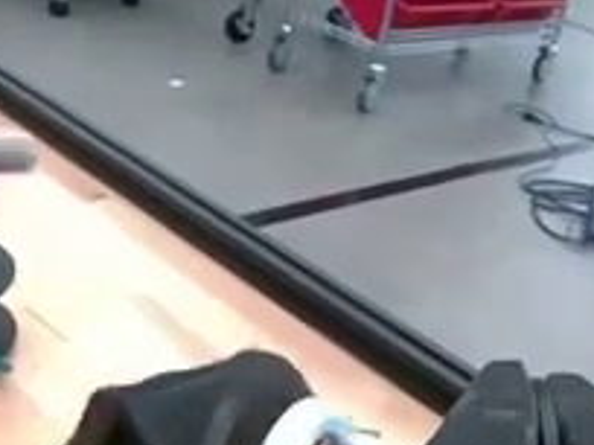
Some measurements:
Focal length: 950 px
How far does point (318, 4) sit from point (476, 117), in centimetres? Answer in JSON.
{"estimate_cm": 76.4}
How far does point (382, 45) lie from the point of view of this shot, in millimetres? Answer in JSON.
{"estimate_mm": 3140}
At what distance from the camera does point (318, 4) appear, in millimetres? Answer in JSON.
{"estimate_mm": 3583}
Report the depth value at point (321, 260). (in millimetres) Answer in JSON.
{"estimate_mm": 2176}
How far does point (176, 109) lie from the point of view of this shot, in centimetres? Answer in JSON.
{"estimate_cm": 287.5}
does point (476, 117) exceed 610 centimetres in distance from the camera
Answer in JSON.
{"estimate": false}
